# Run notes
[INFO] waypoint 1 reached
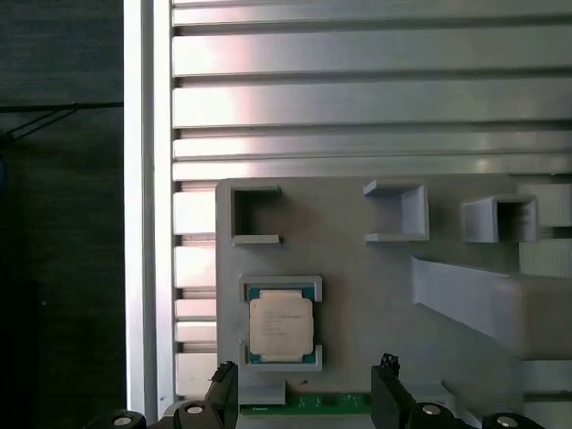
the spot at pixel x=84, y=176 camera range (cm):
112.0
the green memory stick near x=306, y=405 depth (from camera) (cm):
25.7
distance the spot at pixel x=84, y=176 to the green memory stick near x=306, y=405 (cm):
107.6
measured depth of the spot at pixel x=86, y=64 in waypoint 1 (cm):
116.2
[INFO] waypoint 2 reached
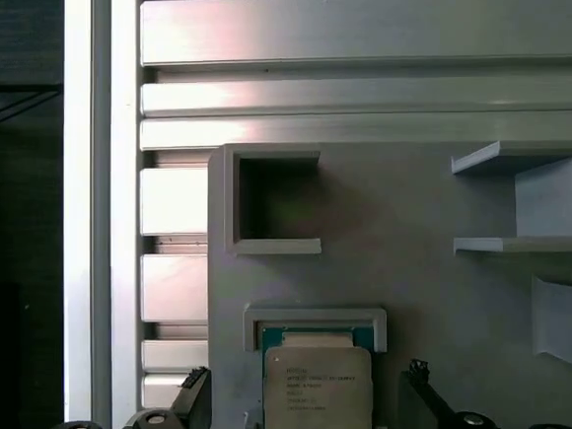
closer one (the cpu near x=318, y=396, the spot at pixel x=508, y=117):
cpu near x=318, y=396
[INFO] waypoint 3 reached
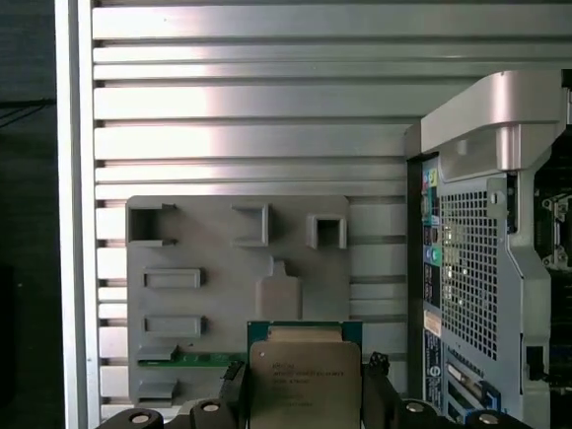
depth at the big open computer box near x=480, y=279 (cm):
26.8
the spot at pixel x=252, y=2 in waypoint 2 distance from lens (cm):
18.3
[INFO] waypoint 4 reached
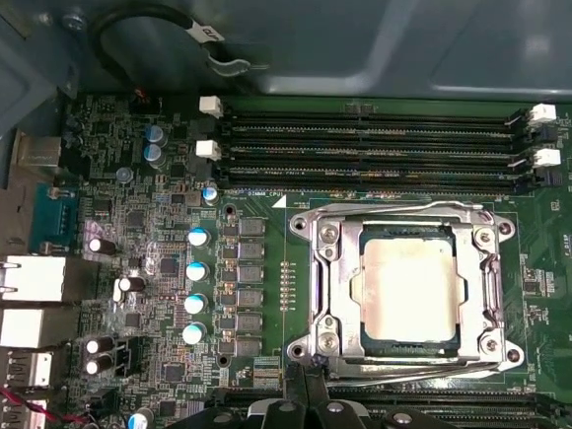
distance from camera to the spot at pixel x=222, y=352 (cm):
16.9
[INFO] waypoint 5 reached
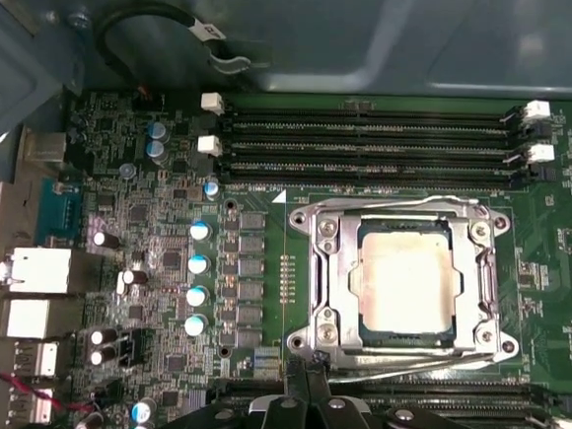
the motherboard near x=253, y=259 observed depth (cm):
17.5
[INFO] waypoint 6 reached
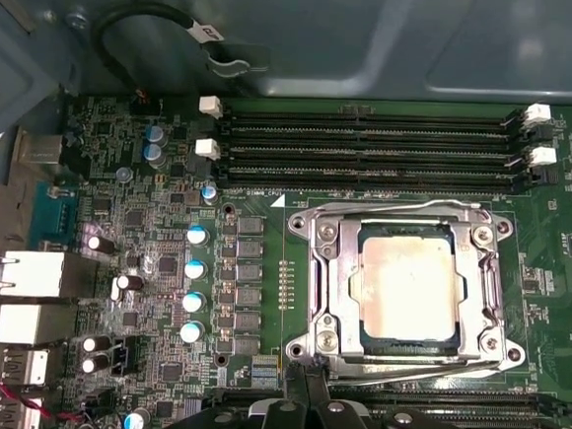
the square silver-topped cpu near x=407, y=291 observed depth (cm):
16.7
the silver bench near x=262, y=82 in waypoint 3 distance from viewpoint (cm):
38.6
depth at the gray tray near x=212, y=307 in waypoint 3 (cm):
37.9
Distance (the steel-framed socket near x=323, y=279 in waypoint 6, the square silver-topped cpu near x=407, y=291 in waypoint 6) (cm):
3.6
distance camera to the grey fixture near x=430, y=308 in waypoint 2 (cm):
16.9
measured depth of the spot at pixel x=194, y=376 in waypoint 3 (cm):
37.9
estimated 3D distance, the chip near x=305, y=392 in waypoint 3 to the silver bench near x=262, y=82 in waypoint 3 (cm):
31.0
